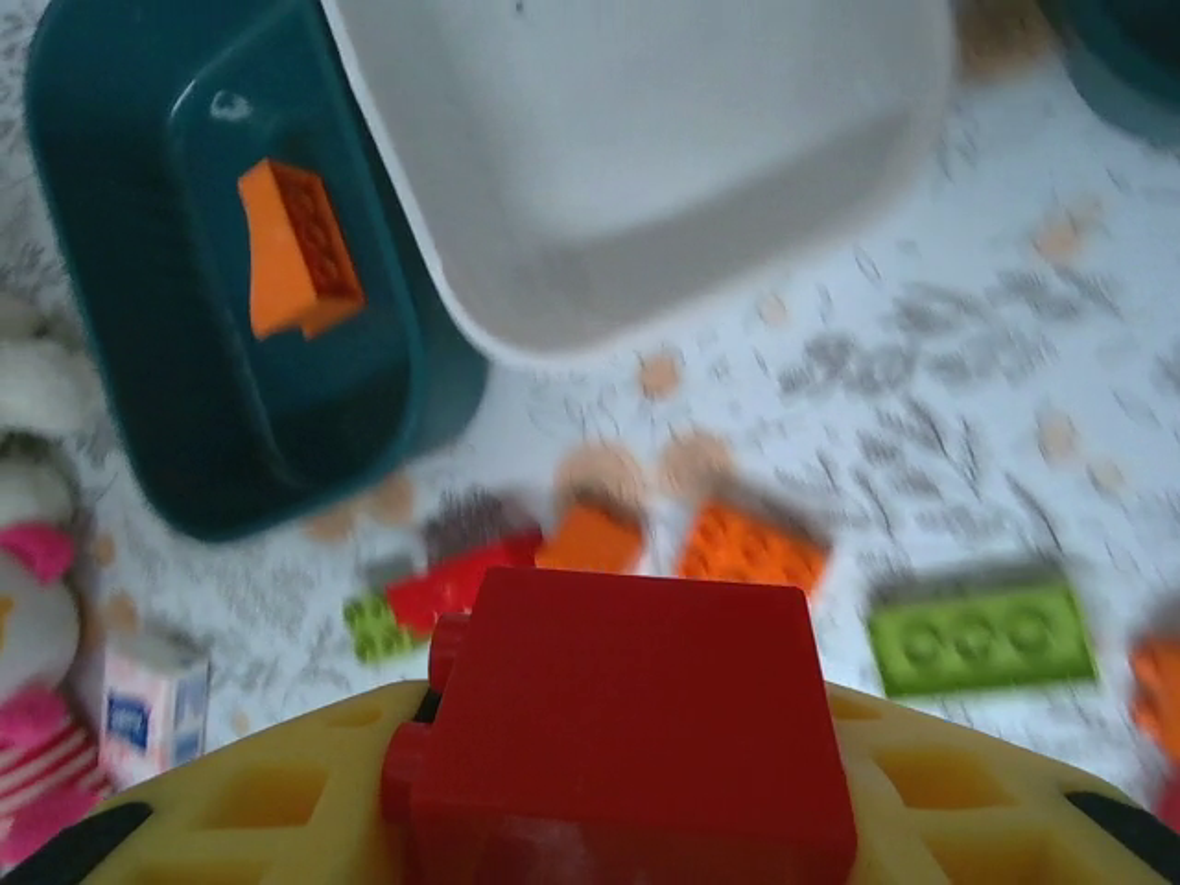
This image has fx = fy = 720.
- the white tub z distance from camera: 28 centimeters
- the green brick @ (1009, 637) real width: 3 centimeters
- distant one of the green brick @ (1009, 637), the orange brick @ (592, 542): The orange brick
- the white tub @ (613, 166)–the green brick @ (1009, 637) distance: 21 centimeters
